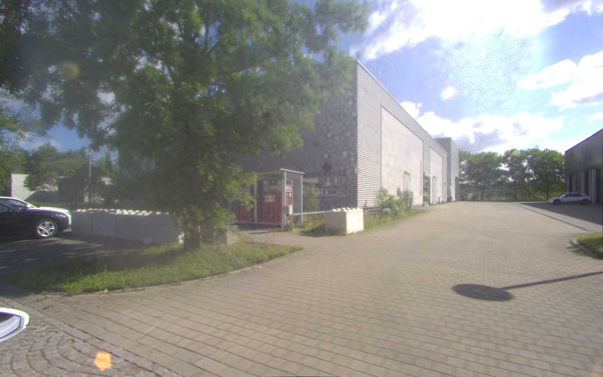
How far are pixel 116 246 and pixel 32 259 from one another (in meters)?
1.89

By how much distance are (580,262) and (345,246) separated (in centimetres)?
513

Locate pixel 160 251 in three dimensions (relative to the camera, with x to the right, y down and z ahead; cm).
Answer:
(-336, 131, 731)

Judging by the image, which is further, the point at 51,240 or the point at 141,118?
the point at 51,240

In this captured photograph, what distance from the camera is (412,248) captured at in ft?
27.0

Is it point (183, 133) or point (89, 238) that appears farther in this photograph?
point (89, 238)

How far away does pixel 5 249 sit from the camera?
8597 millimetres

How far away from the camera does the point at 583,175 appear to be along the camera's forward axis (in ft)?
167

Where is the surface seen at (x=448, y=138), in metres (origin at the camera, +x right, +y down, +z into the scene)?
(28.49, -10.35, 59.79)

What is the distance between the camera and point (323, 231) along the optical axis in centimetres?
1058

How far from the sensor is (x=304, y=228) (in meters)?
12.2

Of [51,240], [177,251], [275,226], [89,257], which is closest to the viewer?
[177,251]

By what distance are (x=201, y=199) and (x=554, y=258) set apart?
26.1 ft

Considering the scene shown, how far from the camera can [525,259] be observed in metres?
6.84

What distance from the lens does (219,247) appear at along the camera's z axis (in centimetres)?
722

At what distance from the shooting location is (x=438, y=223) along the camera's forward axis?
577 inches

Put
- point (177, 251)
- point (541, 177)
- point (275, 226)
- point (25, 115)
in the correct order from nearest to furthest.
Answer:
1. point (177, 251)
2. point (275, 226)
3. point (25, 115)
4. point (541, 177)

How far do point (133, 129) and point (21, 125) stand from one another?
52.4 meters

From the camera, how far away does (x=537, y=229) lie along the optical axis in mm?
12677

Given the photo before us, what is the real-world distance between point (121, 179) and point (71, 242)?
507 inches

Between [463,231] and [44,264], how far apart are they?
508 inches

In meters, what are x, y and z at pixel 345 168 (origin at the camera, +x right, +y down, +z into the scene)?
(2.56, -1.46, 17.98)

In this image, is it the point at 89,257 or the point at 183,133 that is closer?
the point at 183,133
